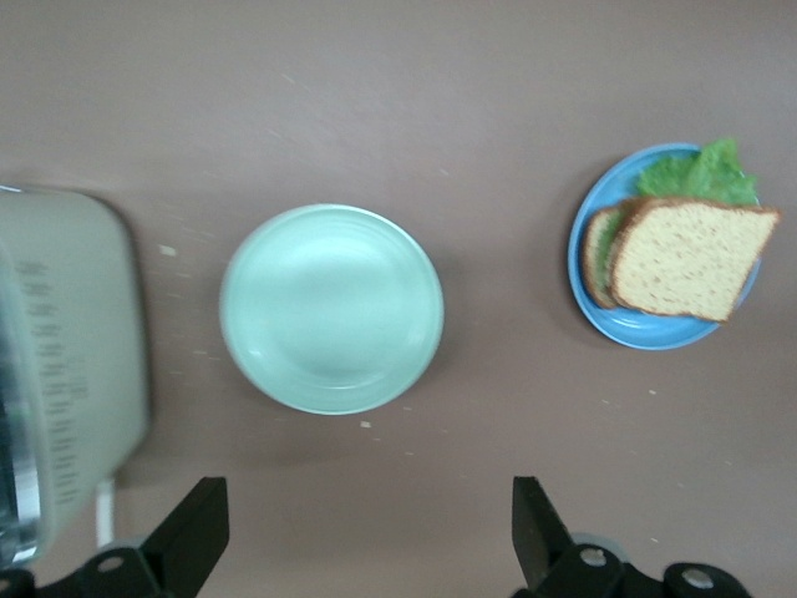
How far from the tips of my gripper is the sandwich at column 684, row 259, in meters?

about 0.397 meters

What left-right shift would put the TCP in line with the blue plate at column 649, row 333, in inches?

right 10.5 inches

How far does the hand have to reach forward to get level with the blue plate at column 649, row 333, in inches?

about 13.2 inches

